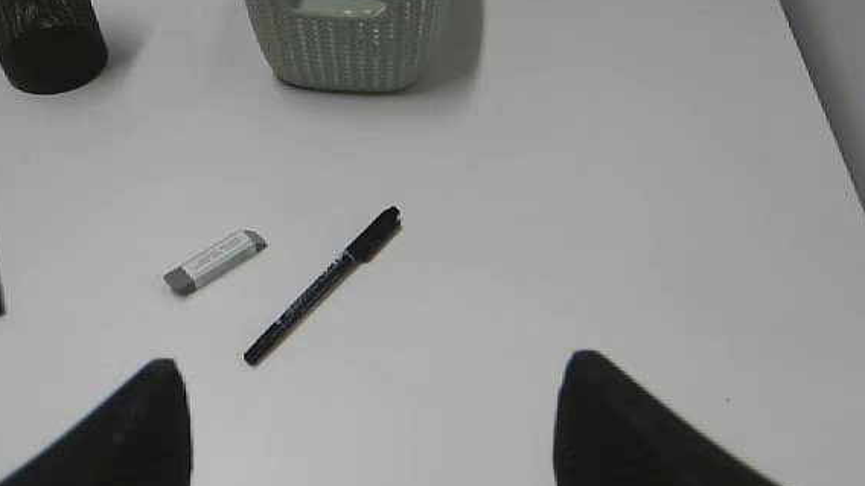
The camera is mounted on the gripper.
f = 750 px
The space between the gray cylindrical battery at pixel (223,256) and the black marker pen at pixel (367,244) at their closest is 3.7 cm.
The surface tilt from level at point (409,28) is 82°.
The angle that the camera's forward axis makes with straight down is 40°.
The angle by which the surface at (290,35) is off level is 83°.
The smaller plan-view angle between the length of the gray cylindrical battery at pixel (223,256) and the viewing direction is 44°.
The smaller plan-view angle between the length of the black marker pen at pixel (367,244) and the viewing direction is 41°.
